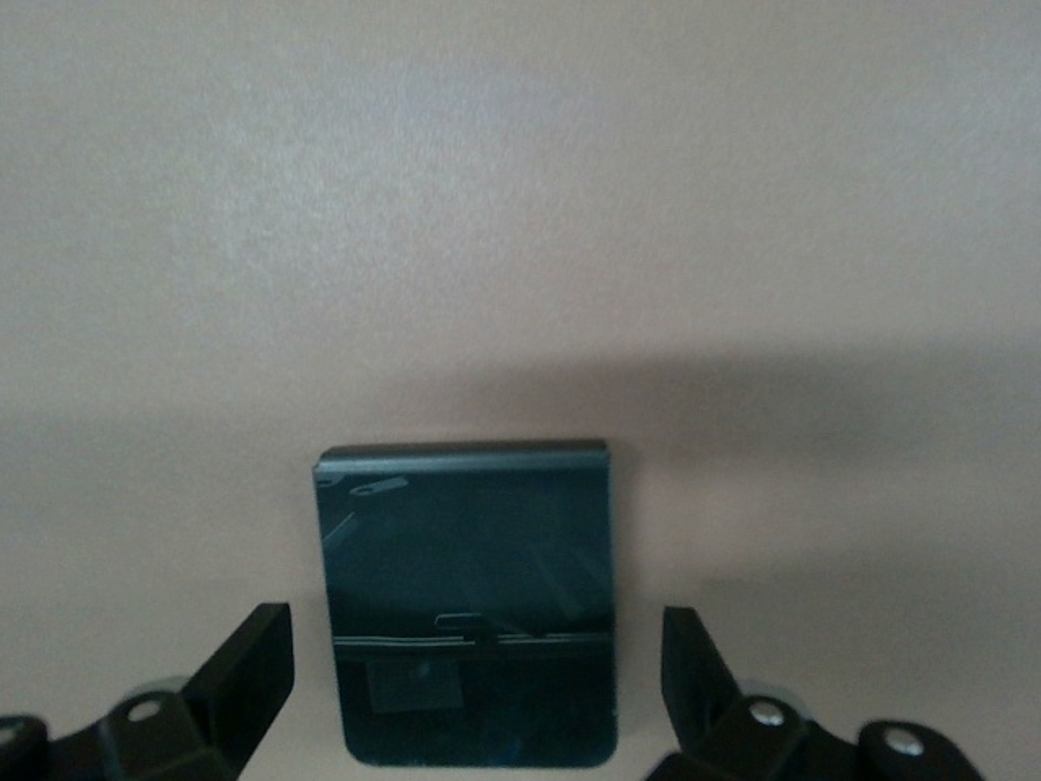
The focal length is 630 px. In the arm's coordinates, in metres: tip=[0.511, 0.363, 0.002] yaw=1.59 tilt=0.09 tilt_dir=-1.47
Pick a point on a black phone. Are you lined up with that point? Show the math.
Black phone: pixel (469, 604)
Where the gripper would land: (483, 622)
Error right in the image ≈ -0.002 m
Error up in the image ≈ 0.007 m
Image right, in the arm's axes = (cos(yaw), sin(yaw)) = (cos(1.59), sin(1.59)) = (-0.019, 1.000)
Image up, in the arm's axes = (-sin(yaw), cos(yaw)) = (-1.000, -0.019)
Move = error right × image right + error up × image up = -0.002 × (-0.019, 1.000) + 0.007 × (-1.000, -0.019) = (-0.007, -0.002) m
Goal = tip + move = (0.511, 0.363) + (-0.007, -0.002) = (0.504, 0.361) m
Distance to move = √((-0.007)² + (-0.002)²) = 0.007 m
Lined up (within 0.02 m)? 0.007 < 0.02, so yes
